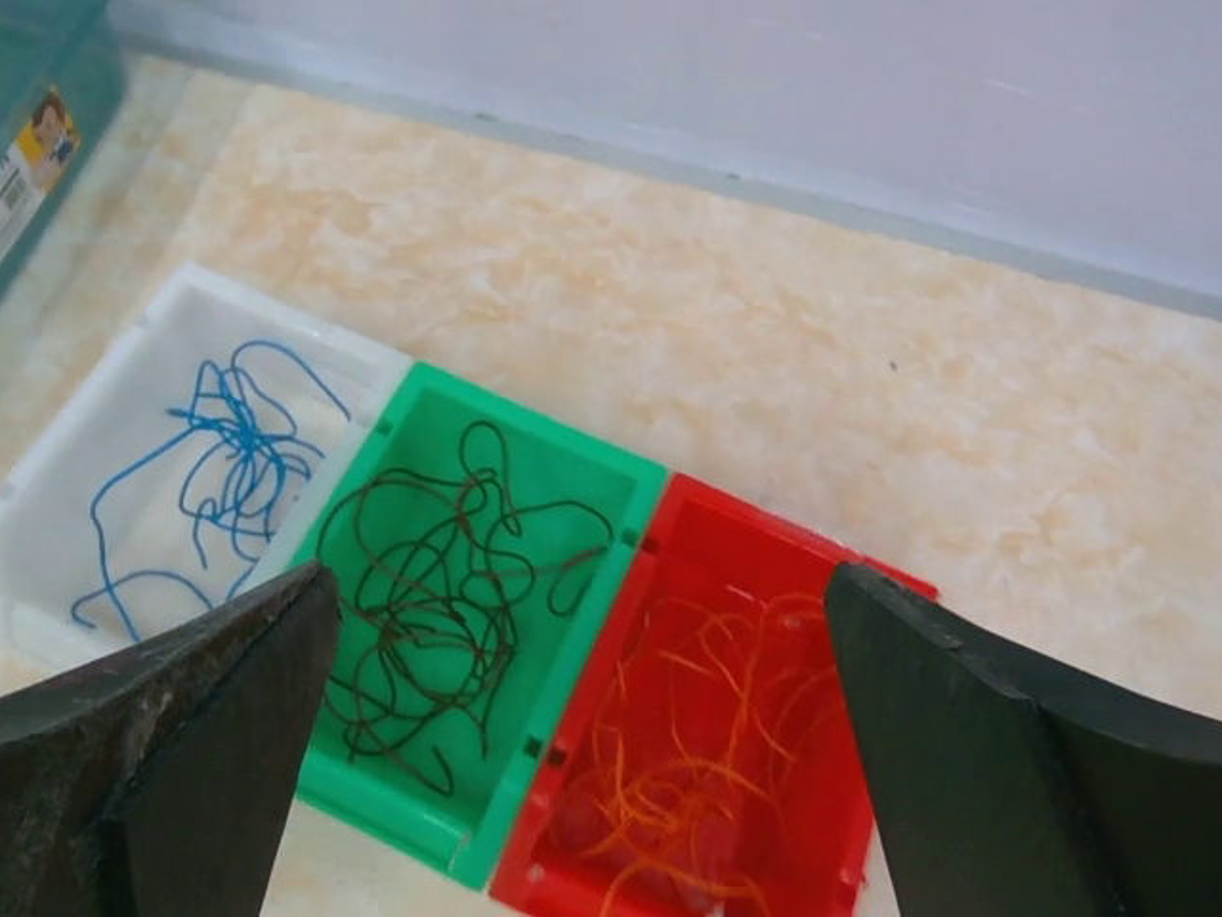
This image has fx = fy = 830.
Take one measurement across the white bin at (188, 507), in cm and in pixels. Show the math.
True size ≈ 18.3 cm
Edges: (35, 660), (307, 315)
Size in the image = sqrt((307 - 35)^2 + (660 - 315)^2) = 439 px
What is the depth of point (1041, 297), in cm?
49.2
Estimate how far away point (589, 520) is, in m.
0.401
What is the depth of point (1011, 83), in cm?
42.4
